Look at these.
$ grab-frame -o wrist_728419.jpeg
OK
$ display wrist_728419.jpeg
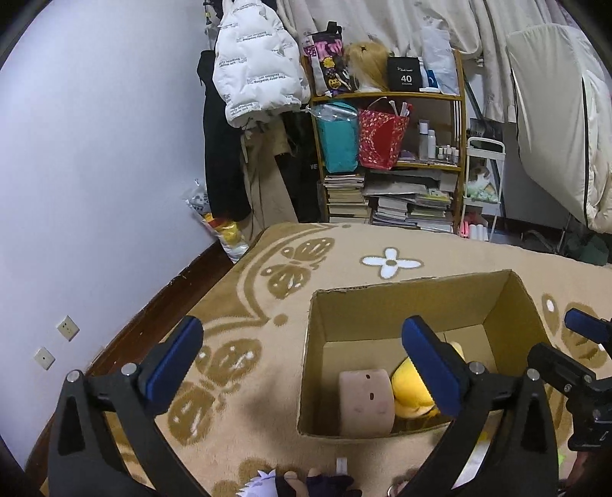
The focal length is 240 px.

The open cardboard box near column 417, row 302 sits 23.6 centimeters from the camera.
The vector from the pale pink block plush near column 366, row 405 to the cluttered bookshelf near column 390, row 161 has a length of 94.8 centimeters.
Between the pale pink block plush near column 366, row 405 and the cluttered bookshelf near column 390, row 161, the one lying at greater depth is the cluttered bookshelf.
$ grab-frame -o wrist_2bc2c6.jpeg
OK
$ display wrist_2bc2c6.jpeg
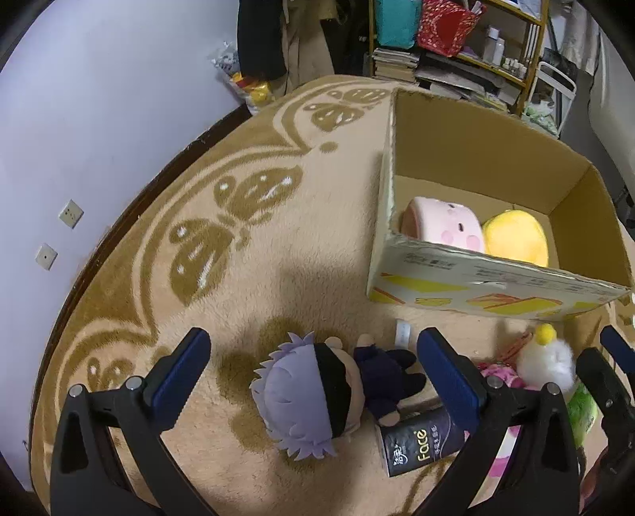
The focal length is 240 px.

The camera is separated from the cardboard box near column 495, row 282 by 11.2 centimeters.
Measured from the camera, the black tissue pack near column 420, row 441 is 12.4 centimeters away.
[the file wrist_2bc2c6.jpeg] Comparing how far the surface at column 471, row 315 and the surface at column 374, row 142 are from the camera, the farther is the surface at column 374, row 142.
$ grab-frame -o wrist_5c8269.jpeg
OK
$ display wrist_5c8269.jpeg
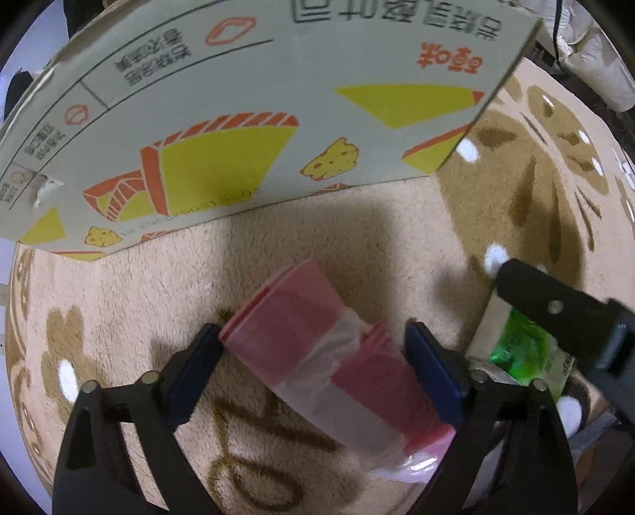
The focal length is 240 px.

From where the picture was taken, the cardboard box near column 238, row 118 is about 5.8 centimeters away.
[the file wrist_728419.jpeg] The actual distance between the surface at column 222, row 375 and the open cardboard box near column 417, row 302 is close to 27.5 centimeters.
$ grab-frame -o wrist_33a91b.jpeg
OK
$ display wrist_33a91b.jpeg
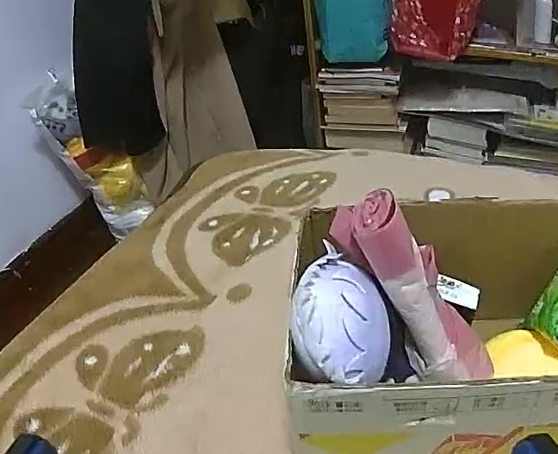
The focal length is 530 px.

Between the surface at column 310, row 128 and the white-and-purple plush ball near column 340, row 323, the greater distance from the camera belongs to the surface at column 310, row 128.
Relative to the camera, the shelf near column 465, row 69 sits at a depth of 114.7 centimeters.
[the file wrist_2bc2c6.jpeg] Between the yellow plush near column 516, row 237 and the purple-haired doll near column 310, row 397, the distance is 20.6 centimeters.
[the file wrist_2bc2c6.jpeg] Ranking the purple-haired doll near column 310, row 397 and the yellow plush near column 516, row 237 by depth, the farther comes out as the yellow plush.
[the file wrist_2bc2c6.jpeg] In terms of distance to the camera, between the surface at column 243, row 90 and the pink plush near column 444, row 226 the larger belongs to the surface at column 243, row 90.
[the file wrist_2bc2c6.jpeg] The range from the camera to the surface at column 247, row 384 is 17.1 centimeters.
